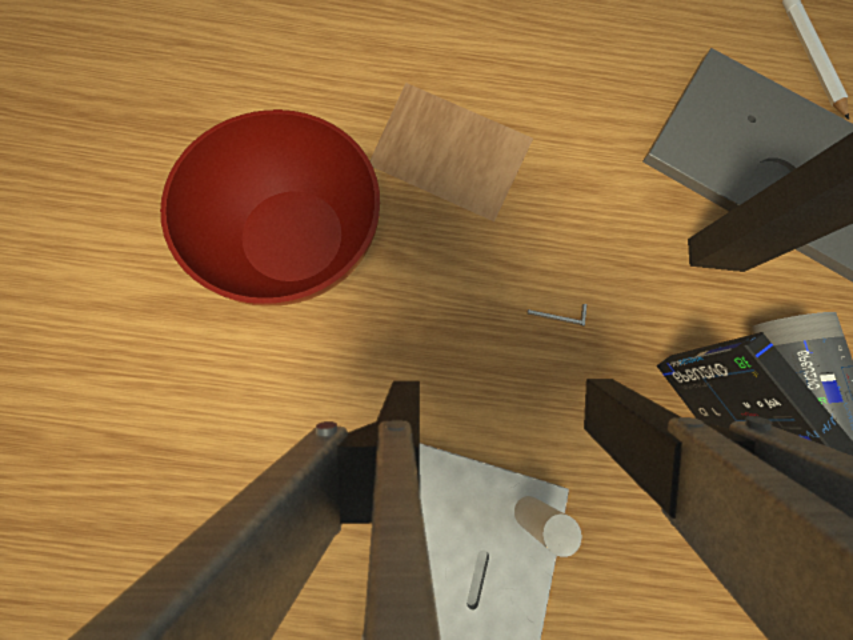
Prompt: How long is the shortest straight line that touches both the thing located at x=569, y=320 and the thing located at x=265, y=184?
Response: around 11.2 centimetres

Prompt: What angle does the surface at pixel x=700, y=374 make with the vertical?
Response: around 0°

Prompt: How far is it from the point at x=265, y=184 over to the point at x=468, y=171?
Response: around 13.9 centimetres

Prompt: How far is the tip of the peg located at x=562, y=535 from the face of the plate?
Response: around 5.0 centimetres

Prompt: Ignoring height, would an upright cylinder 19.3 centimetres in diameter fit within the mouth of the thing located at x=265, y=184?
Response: nope

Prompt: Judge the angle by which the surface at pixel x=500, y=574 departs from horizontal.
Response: around 0°

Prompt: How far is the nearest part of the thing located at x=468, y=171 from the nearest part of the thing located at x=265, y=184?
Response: around 3.4 centimetres

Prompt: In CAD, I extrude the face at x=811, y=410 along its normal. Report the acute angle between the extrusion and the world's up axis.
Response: around 1°

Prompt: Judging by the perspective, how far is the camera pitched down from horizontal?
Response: around 76°

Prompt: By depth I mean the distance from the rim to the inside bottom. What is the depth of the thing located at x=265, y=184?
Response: around 4.4 centimetres

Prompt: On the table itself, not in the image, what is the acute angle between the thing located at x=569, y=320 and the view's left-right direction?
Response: around 11°

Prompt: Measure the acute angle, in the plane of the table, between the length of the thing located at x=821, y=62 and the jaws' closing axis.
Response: around 80°

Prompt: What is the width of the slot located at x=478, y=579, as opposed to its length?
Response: around 0.6 centimetres

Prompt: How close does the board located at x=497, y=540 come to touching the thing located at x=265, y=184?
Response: around 10.1 centimetres

